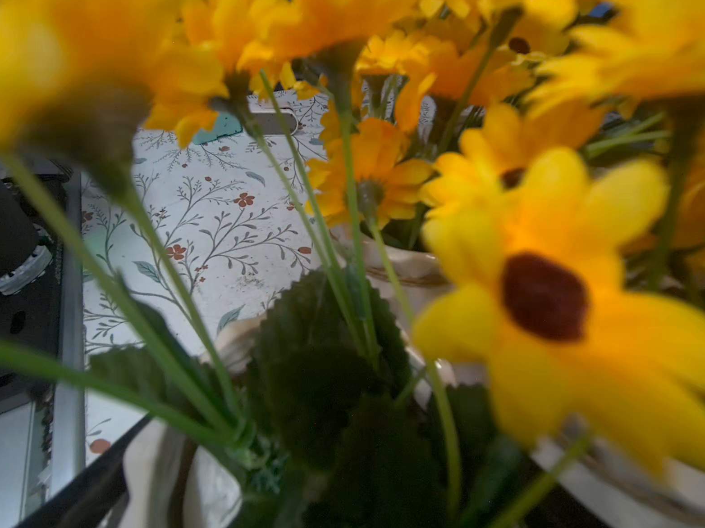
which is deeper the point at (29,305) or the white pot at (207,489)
The point at (29,305).
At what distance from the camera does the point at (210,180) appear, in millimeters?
Depth: 279 mm.
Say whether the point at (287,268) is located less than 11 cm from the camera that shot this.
No.
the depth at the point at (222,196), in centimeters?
I'd estimate 26.5 cm.
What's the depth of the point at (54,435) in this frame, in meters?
0.127 m or so.
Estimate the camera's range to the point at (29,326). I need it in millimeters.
Looks like 153 mm.
